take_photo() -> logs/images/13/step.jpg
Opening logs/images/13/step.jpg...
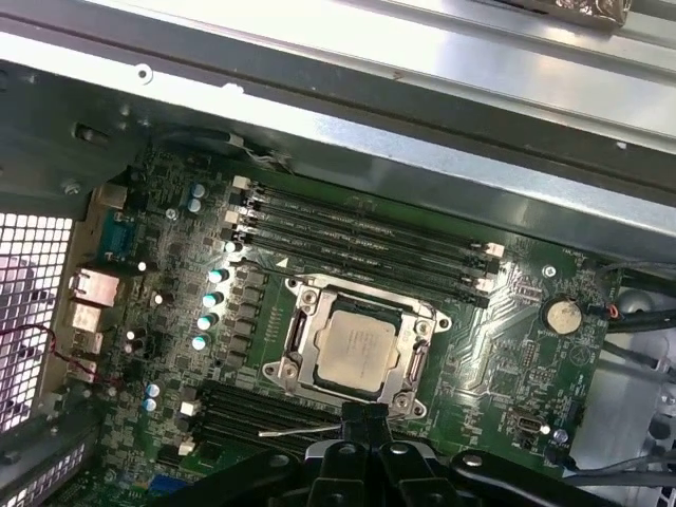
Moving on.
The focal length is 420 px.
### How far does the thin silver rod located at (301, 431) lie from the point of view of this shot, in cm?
25.4

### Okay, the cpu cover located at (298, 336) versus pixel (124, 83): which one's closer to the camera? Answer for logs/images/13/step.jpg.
pixel (124, 83)

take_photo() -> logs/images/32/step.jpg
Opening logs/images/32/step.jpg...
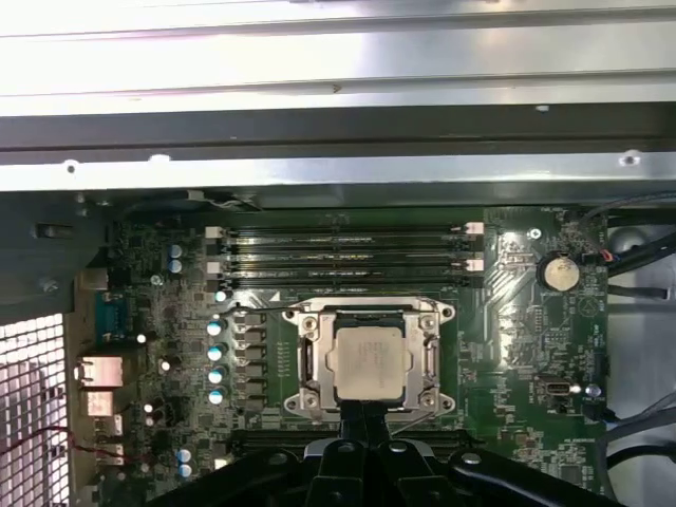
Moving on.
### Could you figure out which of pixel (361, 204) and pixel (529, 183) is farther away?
pixel (361, 204)

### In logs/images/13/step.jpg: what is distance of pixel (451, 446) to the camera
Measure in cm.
25.5

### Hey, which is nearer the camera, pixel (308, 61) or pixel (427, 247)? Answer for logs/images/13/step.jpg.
pixel (308, 61)

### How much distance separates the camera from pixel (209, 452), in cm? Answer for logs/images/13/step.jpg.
25.3

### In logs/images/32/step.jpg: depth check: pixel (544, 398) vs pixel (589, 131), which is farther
pixel (544, 398)

